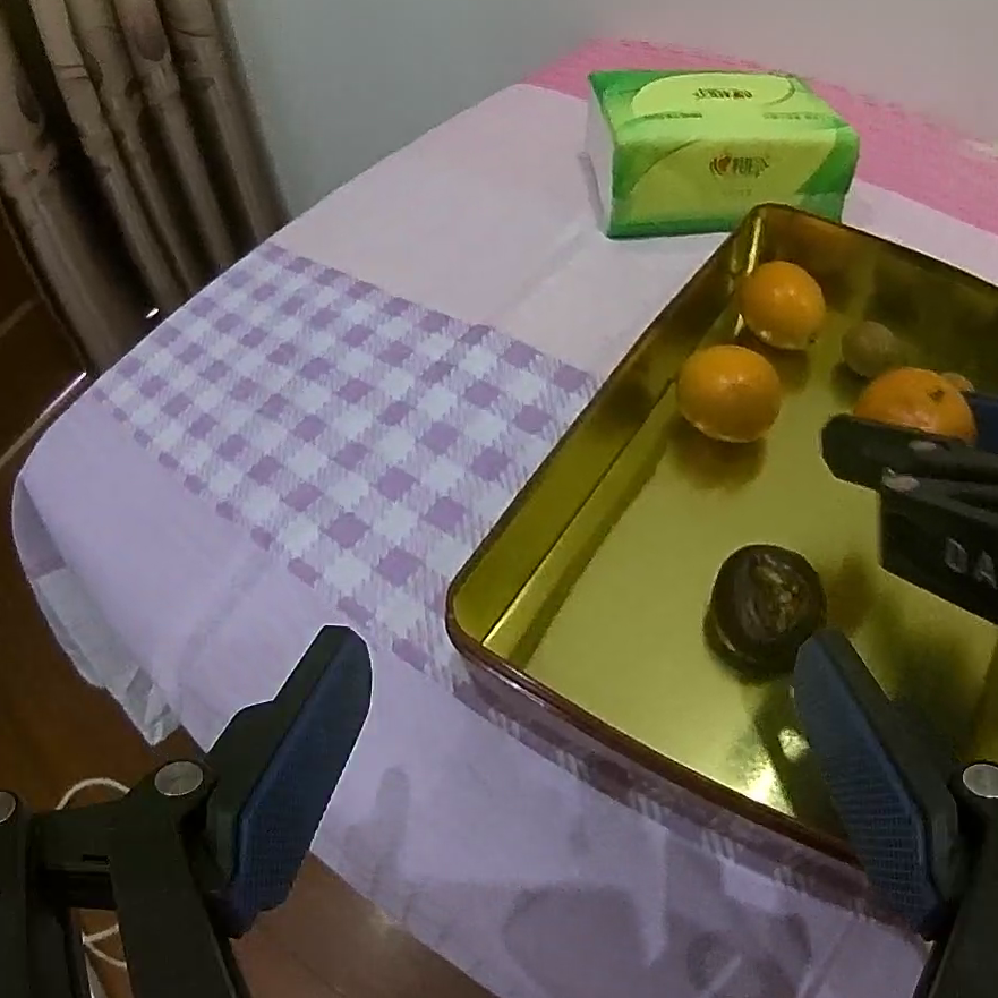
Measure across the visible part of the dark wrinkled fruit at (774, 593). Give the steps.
Real size ≈ 4.0 cm
Edges: (725, 657), (802, 558)
Size in pixels = sqrt((802 - 725)^2 + (657 - 558)^2) = 125 px
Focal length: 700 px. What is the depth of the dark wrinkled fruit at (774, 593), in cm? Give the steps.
Depth = focal length * real size / size in pixels = 700 * 4.0 / 125 = 22.4 cm
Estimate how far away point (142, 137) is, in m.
0.805
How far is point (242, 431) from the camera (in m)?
0.281
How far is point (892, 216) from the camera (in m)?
0.373
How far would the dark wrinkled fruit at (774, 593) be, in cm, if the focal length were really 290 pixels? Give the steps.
Depth = focal length * real size / size in pixels = 290 * 4.0 / 125 = 9.3 cm
